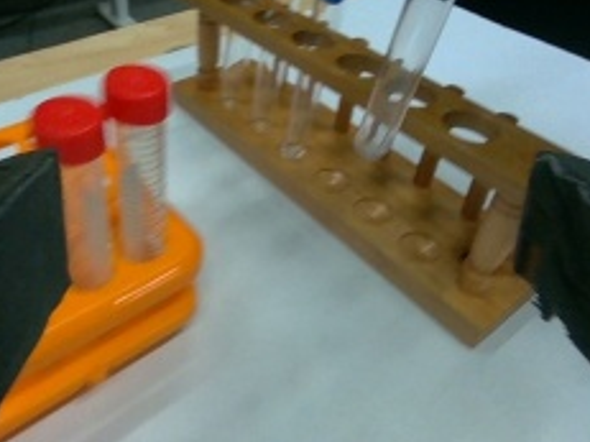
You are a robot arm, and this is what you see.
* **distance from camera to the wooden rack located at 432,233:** 27.0 cm
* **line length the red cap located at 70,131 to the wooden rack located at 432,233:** 19.0 cm
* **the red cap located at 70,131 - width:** 1.7 cm
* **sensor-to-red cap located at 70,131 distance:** 14.9 cm
